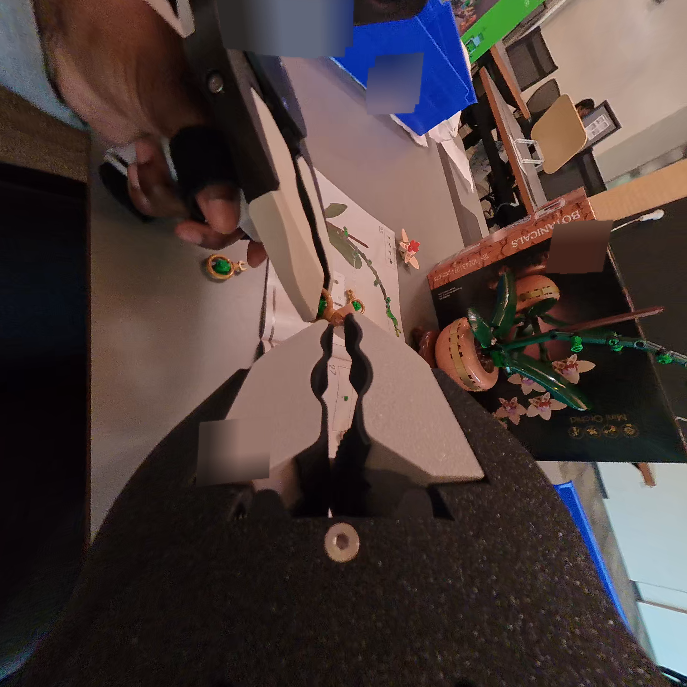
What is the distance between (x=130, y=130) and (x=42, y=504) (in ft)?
0.812

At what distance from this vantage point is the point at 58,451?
0.714 ft

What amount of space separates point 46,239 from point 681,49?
18.978 feet

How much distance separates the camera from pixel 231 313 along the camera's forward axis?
203mm

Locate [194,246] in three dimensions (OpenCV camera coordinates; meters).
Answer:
(-0.102, -0.067, 0.197)

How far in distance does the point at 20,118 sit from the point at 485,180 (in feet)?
10.077

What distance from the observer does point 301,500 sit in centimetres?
19.6

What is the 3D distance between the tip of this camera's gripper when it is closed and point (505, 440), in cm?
9.0

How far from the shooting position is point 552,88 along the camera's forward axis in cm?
338.2

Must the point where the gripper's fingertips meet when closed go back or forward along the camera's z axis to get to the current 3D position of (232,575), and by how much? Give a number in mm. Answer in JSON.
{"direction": "back", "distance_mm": 98}

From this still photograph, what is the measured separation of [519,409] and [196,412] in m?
0.357

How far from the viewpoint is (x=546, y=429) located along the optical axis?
0.314 m

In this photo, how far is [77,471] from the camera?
0.219 m

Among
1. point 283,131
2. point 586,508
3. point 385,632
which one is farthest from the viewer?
point 586,508

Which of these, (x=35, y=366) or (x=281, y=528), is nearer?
(x=281, y=528)

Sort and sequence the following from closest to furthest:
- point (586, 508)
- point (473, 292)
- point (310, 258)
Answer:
1. point (310, 258)
2. point (473, 292)
3. point (586, 508)

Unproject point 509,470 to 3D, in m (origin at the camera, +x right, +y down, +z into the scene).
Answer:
(0.037, 0.029, 0.065)

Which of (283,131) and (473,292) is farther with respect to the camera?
(473,292)

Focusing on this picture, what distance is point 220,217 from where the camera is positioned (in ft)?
0.418

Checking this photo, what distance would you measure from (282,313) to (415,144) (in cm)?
49.8

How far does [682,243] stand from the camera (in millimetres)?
338

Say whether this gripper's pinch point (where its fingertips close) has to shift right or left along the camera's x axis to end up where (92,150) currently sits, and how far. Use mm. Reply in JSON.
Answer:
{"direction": "left", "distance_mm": 146}

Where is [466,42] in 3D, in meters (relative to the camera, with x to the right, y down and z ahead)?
(0.302, -0.740, 0.707)

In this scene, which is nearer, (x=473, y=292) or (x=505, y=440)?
(x=505, y=440)

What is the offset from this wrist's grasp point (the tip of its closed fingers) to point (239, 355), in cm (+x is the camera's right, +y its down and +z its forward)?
(-7.0, 1.9, 5.5)

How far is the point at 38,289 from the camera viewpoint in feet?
0.756

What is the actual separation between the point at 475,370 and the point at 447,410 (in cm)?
23.4
